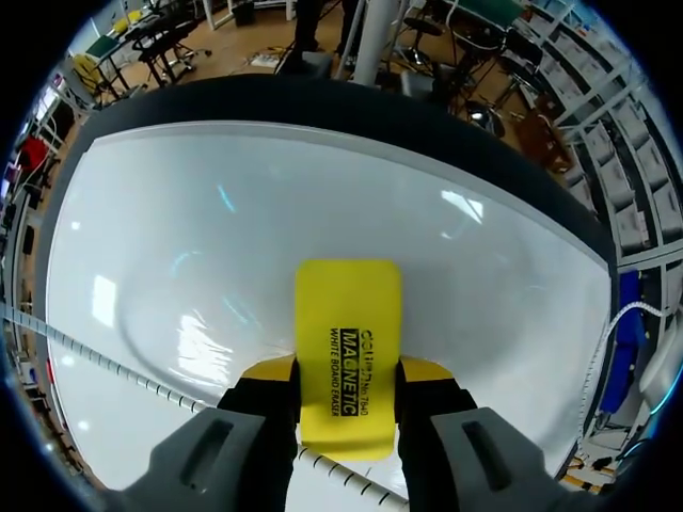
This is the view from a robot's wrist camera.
<question>What is the distance between the camera and the surface at (434, 376) in inches?</question>
<answer>3.1</answer>
<question>Give the depth of the eraser at pixel (347, 364) relative to the camera. (Unit: inches)</question>
<answer>3.5</answer>
<question>Depth to the surface at (352, 110), please. (Unit: inches)</question>
<answer>6.0</answer>
